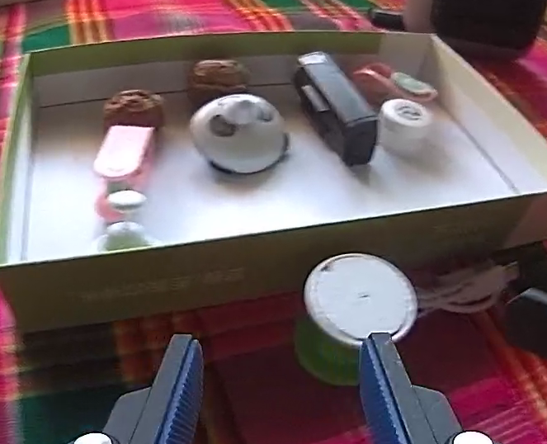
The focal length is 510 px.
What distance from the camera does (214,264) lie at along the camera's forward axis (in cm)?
16.1

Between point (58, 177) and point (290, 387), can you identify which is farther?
point (58, 177)

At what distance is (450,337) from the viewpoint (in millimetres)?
183

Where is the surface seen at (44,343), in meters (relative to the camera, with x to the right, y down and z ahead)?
(-0.079, 0.042, 0.160)

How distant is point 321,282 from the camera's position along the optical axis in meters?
0.154

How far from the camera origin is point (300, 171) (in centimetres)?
23.9

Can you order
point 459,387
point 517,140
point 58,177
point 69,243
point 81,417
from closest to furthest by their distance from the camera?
point 81,417 < point 459,387 < point 69,243 < point 58,177 < point 517,140

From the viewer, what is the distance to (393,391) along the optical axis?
0.310ft

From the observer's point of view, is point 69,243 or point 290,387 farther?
point 69,243

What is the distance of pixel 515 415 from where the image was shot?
160 mm

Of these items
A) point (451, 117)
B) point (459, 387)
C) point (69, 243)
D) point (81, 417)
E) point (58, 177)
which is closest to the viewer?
point (81, 417)

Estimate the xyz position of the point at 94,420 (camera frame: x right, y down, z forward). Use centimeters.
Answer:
(-5.6, 6.2, 14.5)

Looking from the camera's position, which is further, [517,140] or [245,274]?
[517,140]

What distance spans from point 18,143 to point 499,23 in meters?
0.338

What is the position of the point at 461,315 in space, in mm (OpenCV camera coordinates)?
(75, 37, 190)

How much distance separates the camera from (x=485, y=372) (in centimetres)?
17.3

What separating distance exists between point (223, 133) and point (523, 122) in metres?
0.152

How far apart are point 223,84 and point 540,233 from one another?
0.563 ft

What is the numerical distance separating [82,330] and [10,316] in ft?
0.096

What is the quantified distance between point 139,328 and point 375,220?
9.0 centimetres

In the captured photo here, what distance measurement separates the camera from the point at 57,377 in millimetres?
152

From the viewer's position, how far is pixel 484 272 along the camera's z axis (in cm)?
18.7

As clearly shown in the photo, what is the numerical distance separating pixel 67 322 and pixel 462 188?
193mm
